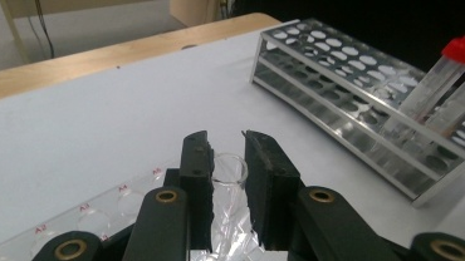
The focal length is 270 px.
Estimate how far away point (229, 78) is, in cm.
38.9
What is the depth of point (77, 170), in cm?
26.0
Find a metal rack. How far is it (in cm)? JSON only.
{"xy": [342, 82], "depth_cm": 27.6}
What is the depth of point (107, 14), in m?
2.145
